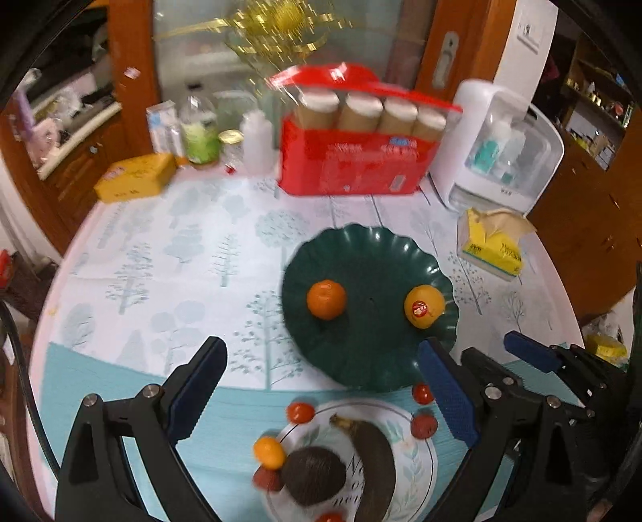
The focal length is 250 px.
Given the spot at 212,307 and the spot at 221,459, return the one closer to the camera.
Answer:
Pretty sure it's the spot at 221,459.
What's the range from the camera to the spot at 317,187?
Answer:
Depth: 41.5 cm.
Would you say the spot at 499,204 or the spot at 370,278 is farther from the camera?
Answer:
The spot at 499,204, I'd say.
